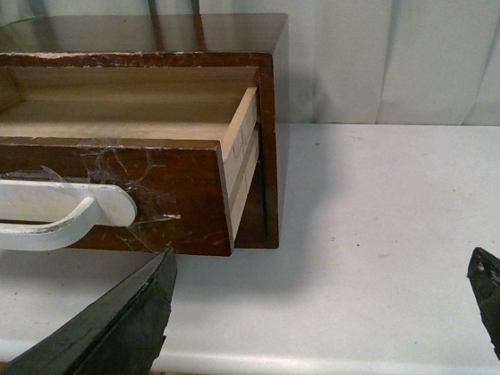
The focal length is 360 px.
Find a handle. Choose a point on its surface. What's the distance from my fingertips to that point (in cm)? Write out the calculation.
Where the fingertips would meet: at (314, 256), depth ≈ 10.0 cm
Handle: at (53, 213), depth ≈ 21.1 cm
Ahead = object depth − fingertip depth = 21.1 − 10.0 = 11.1 cm
Right of the fingertips ≈ -14.7 cm
Down from the fingertips ≈ 0.0 cm
Distance = √(ahead² + right² + down²) = √(11.1² + (-14.7)² + 0.0²) = 18.4 cm
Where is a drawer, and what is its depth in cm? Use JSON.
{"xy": [169, 198], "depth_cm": 20.1}
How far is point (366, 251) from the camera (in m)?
0.399
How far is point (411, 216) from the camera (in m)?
0.452
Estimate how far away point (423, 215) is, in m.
0.454
